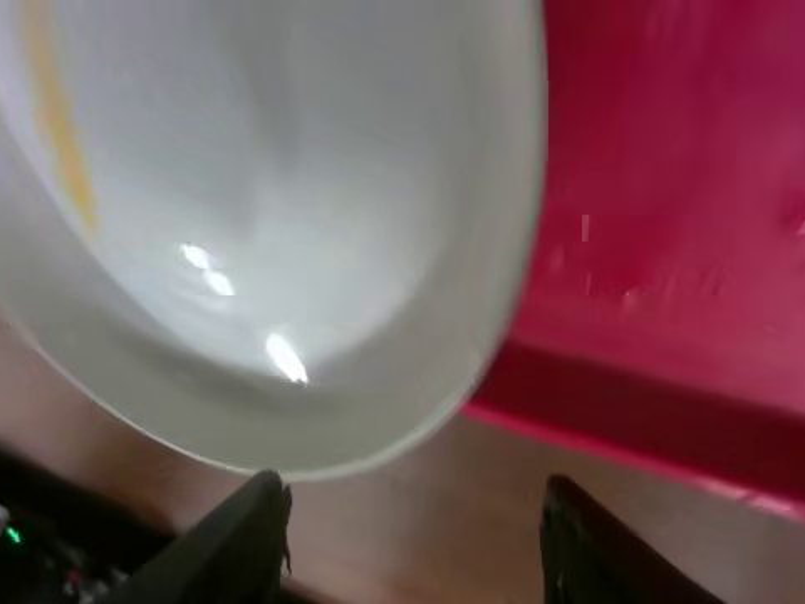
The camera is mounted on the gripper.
Starting at the middle of the photo, does the path to the white plate near column 225, row 177 head towards or away from the left border?
towards
If the robot was trying to centre the red tray near column 725, row 354, did its aim overshoot to the left?
yes
